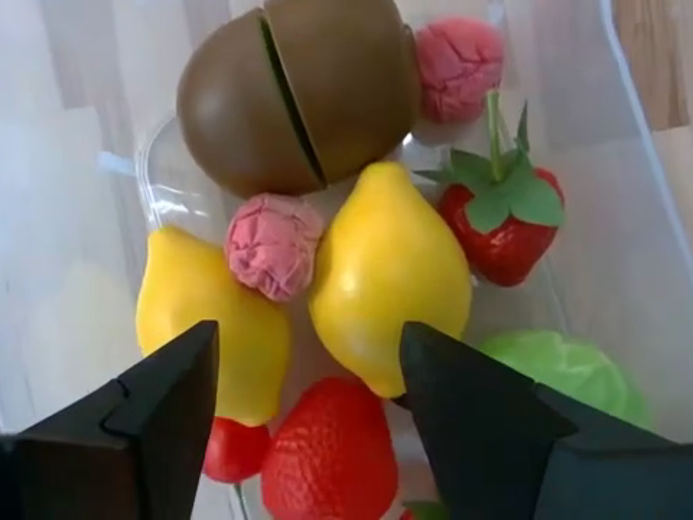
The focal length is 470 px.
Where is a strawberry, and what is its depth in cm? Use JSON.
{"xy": [329, 478], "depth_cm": 12.2}
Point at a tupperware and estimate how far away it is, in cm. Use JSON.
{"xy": [41, 77], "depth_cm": 17.7}
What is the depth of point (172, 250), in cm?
12.8
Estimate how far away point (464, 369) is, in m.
0.080
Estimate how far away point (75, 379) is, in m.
0.176
